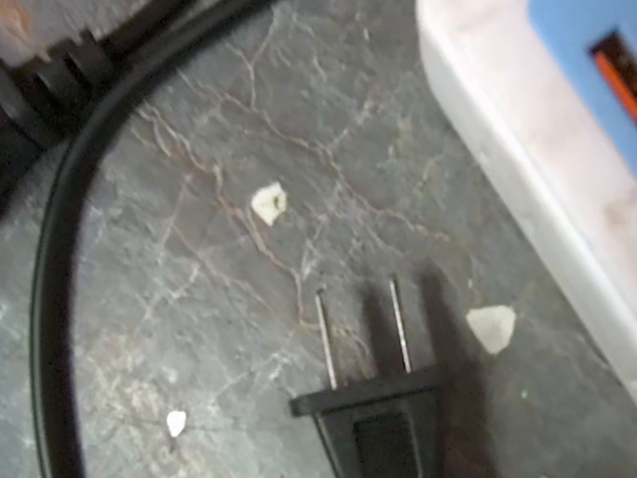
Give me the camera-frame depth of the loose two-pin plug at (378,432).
roughly 9.8 cm

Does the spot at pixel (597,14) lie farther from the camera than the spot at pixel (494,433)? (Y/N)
N

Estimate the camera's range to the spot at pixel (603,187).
roughly 8.2 cm

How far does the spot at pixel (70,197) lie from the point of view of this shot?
roughly 13.4 cm

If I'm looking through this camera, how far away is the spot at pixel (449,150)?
roughly 11.8 cm

